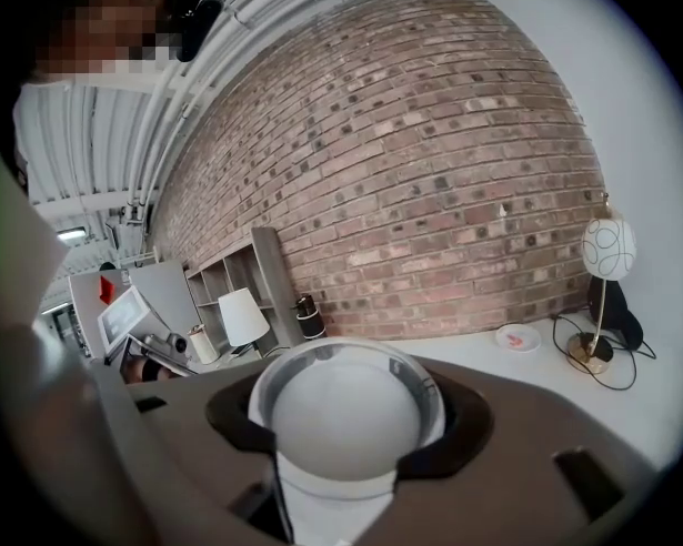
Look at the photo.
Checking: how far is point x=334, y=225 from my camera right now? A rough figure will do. 614 mm.
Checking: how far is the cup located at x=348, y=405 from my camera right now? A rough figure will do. 76 mm.
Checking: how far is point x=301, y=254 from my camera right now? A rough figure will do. 709 mm.
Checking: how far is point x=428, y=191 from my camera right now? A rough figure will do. 459 mm.
